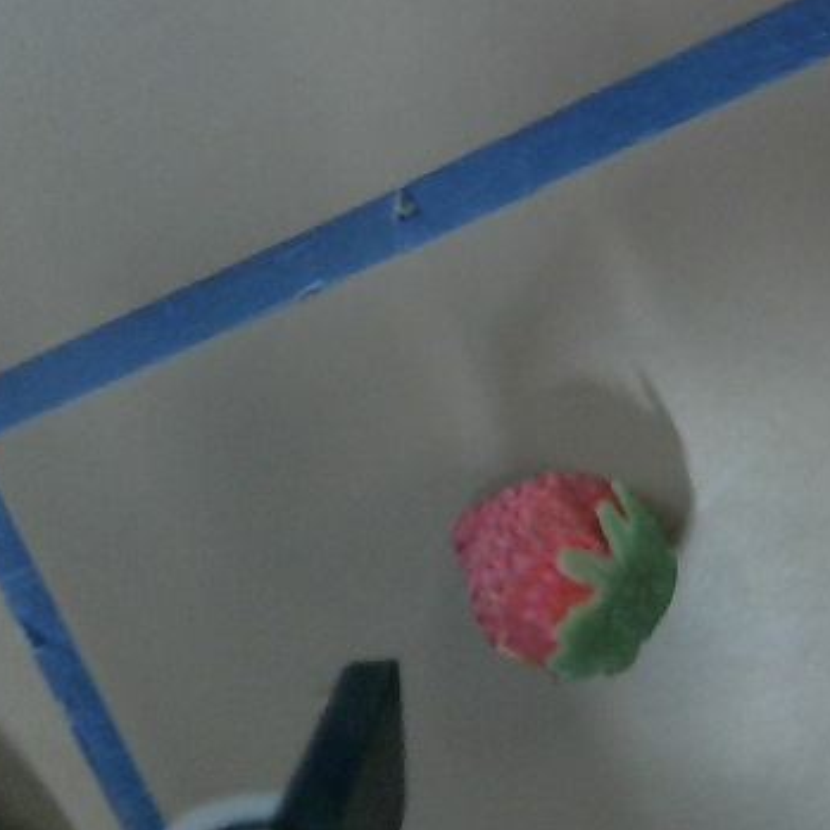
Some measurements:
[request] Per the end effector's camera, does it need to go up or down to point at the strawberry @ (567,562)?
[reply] It's up.
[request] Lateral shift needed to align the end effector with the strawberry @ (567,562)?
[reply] Best guess: 1.4 cm left.
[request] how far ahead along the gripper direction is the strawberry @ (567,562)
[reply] 1.6 cm.
